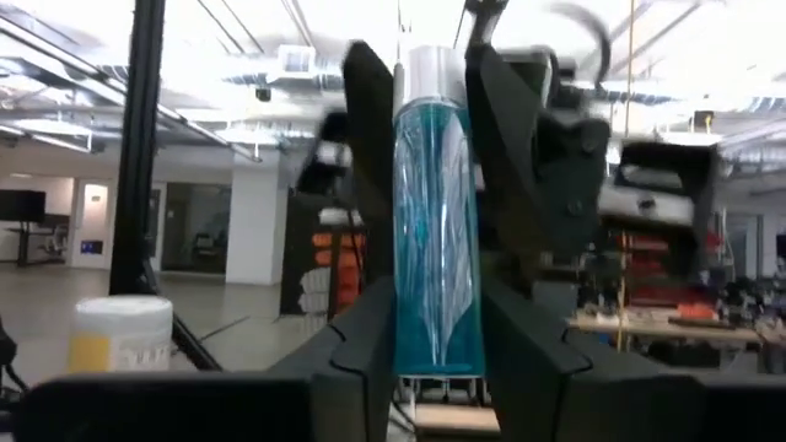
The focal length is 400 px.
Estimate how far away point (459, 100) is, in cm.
10.9
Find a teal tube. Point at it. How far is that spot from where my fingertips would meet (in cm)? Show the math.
Where the fingertips would meet: at (433, 289), depth ≈ 10.9 cm
Teal tube: at (430, 221), depth ≈ 9.5 cm
Ahead = object depth - fingertip depth = 9.5 - 10.9 = -1.4 cm
Right of the fingertips ≈ -0.2 cm
Down from the fingertips ≈ -1.9 cm
Straight-line distance = √(ahead² + right² + down²) = √((-1.4)² + (-0.2)² + (-1.9)²) = 2.4 cm
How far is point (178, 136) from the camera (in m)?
5.075
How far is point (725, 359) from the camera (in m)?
3.538
